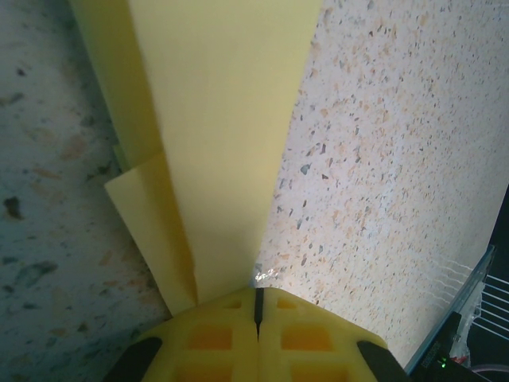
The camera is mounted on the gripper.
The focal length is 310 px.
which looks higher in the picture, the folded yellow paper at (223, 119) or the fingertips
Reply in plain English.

The folded yellow paper at (223, 119) is higher in the picture.

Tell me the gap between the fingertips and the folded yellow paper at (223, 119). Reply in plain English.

Straight-line range from the fingertips to the folded yellow paper at (223, 119): 0.06 metres.

